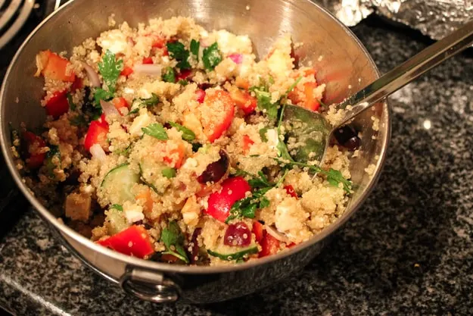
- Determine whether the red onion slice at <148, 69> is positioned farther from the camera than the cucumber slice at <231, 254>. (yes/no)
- Yes.
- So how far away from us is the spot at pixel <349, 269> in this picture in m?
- Approx. 0.572 m.
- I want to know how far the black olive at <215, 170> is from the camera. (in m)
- Approx. 0.520 m.
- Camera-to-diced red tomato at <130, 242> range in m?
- Approx. 0.492 m.
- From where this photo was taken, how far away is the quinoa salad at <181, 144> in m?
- Approx. 0.531 m.
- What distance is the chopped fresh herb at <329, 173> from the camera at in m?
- Approx. 0.541 m.
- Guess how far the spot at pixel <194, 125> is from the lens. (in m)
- Approx. 0.551 m.
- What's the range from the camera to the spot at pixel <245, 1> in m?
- Approx. 0.598 m.
